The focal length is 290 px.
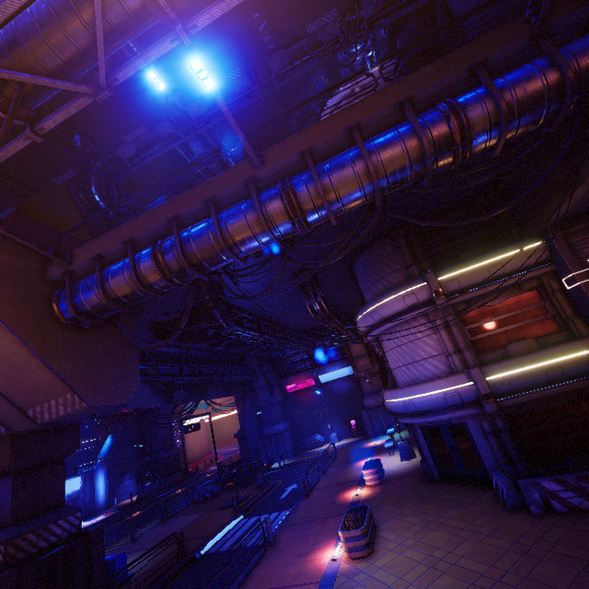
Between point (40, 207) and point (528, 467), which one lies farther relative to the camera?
point (40, 207)

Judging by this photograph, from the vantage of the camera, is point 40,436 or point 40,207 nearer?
point 40,436

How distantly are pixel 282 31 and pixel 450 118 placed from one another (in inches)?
332

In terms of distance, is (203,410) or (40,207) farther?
(40,207)

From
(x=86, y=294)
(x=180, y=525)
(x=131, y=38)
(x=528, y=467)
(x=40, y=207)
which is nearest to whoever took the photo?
(x=131, y=38)

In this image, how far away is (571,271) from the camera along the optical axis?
38.9ft

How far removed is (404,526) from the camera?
447 inches

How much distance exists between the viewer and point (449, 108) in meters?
8.03

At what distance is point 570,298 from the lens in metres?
12.6

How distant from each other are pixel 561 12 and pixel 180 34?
9.38m

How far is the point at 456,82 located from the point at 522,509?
13.9 m

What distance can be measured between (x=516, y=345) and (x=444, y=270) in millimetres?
4431

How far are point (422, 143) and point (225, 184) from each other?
5933mm

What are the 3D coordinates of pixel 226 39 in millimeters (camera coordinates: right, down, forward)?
(-2658, -10034, 11570)

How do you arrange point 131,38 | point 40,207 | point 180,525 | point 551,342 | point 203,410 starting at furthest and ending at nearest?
point 40,207 > point 203,410 > point 180,525 > point 551,342 > point 131,38

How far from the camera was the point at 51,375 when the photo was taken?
10688 mm

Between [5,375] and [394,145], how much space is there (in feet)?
50.4

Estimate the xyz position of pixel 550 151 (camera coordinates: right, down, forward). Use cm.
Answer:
(849, -474, 975)

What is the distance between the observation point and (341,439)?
117 ft

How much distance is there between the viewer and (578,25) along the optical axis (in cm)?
770

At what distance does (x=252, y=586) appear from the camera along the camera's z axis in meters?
10.3

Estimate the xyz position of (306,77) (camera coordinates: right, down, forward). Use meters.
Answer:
(2.22, -38.68, 52.56)

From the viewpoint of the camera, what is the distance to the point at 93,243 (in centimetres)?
1098
